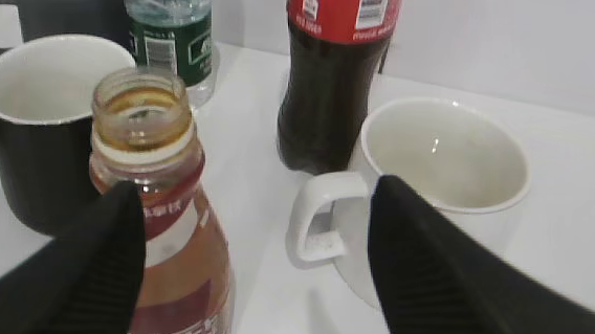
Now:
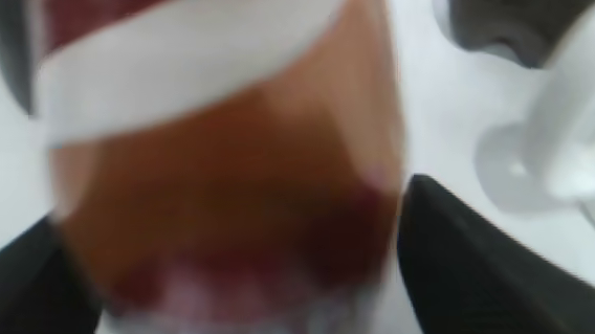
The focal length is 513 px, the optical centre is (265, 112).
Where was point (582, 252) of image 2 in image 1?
[318, 283]
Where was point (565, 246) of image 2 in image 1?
[311, 280]
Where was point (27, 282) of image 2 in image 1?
on the gripper
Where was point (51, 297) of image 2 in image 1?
on the gripper
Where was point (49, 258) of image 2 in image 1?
on the gripper
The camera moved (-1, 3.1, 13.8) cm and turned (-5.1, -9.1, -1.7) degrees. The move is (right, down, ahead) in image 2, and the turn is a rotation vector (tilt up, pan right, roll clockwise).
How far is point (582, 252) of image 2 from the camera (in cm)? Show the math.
Same point in image 1: (318, 283)
Lens distortion: small
With the camera's turn undone = (318, 283) rotated by (5.1, 9.1, 1.7) degrees = (395, 240)
Shift in x = 395 - 582 = -187 px
Pixels from centre = 395 - 265 = 130 px
Depth = (focal length × move right - pixels from centre × move ahead) / shift = (513 × (-1) - 130 × 13.8) / (-187) = (-513 - 1794) / (-187) = -2307 / (-187) = 12.3 cm
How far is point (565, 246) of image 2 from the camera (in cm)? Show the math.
Same point in image 1: (311, 280)
Lens distortion: small
With the camera's turn undone = (311, 280) rotated by (5.1, 9.1, 1.7) degrees = (388, 237)
Shift in x = 388 - 565 = -177 px
Pixels from centre = 388 - 265 = 123 px
Depth = (focal length × move right - pixels from centre × move ahead) / shift = (513 × (-1) - 123 × 13.8) / (-177) = (-513 - 1697.4) / (-177) = -2210.4 / (-177) = 12.5 cm
